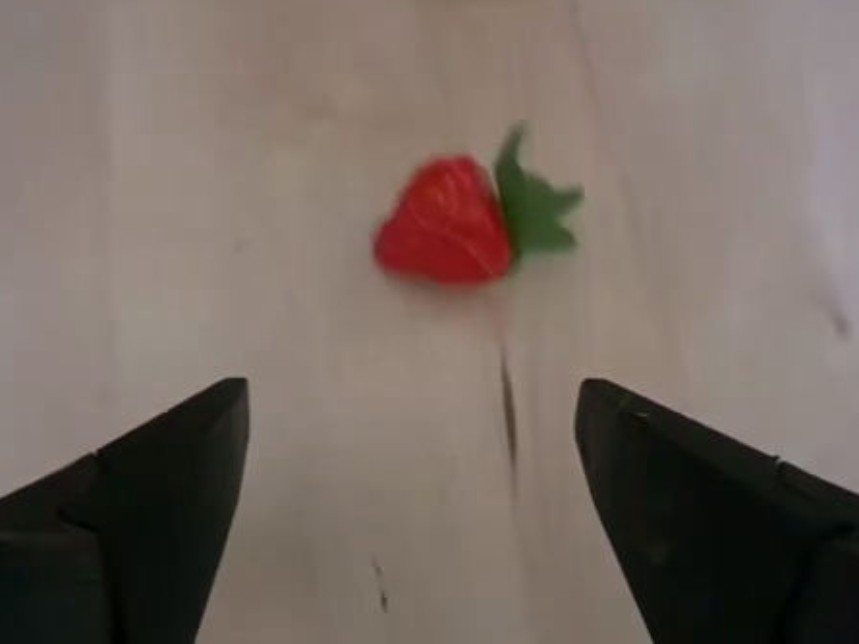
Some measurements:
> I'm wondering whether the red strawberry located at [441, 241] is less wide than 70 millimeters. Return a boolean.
True
